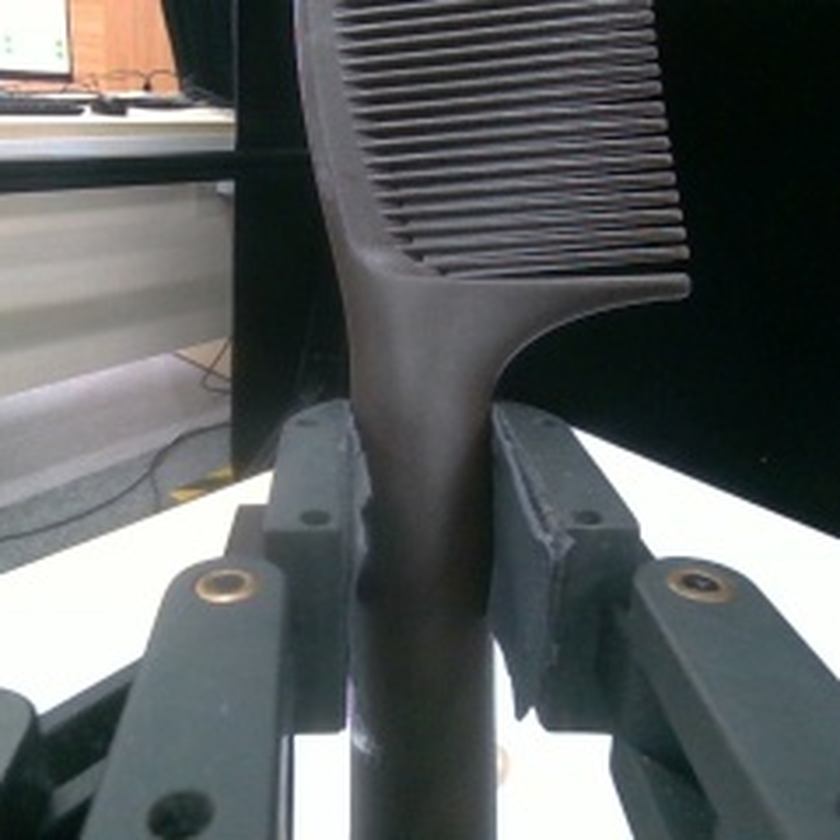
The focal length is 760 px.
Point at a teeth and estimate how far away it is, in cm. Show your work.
Location: (502, 92)
Endpoints: (358, 138), (663, 138)
Size in pixels = 663 - 358 = 305 px
Actual size ≈ 4.0 cm
Depth = focal length × actual size / size in pixels = 760 × 4.0 / 305 = 10.0 cm
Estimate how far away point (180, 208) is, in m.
1.505
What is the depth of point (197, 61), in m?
1.764
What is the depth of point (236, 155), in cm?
110.7
